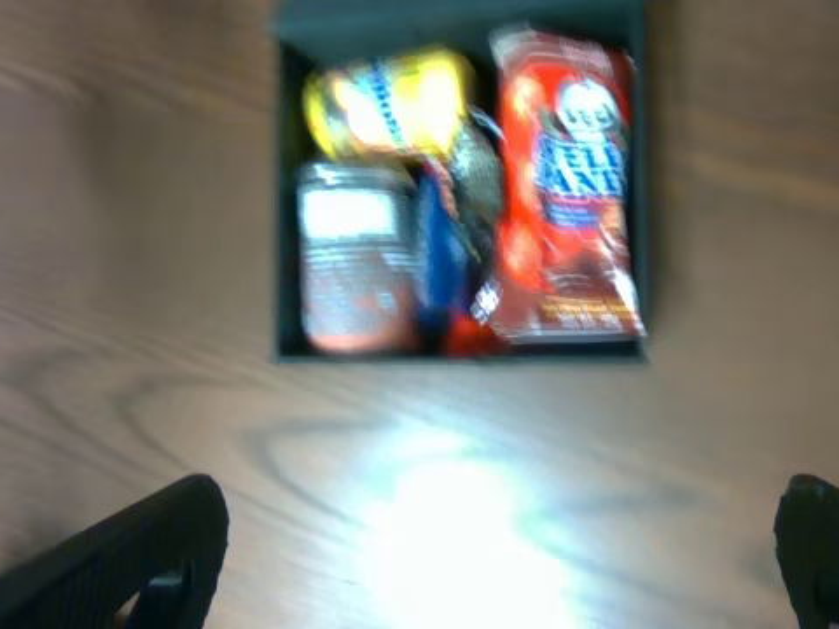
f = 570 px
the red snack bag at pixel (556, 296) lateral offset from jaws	right by 2.5 centimeters
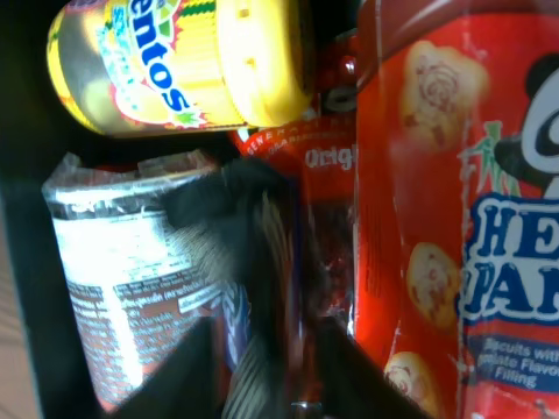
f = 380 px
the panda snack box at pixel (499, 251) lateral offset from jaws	right by 4.9 centimeters
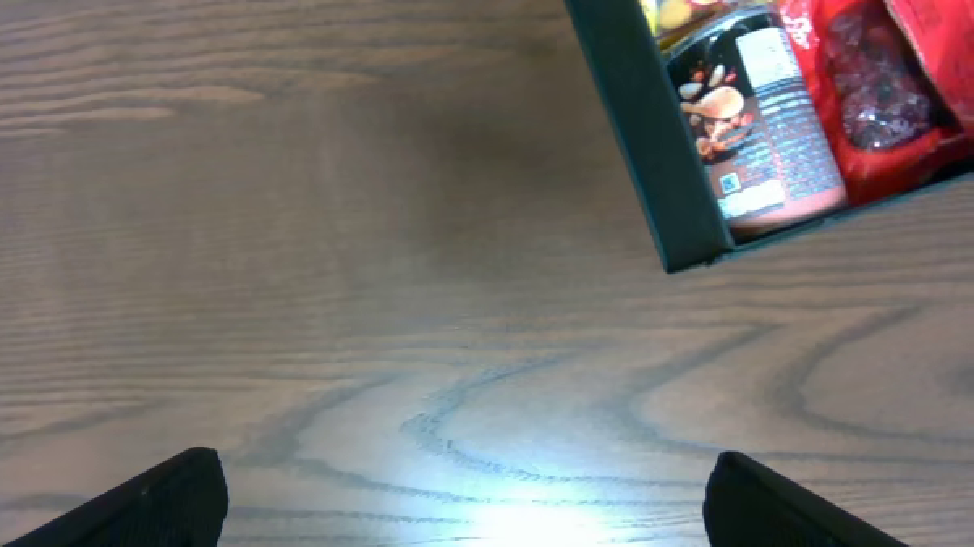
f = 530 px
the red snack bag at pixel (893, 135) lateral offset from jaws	right by 20.9 centimeters
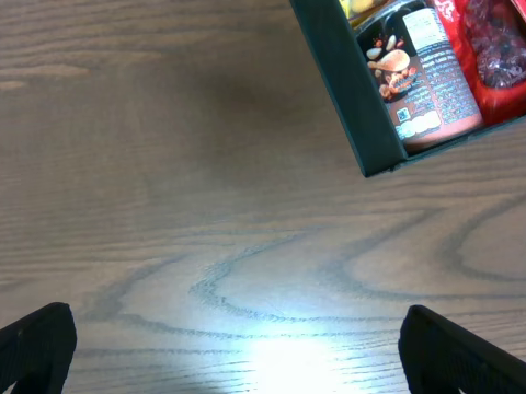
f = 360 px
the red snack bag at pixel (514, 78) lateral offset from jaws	right by 20.0 centimeters
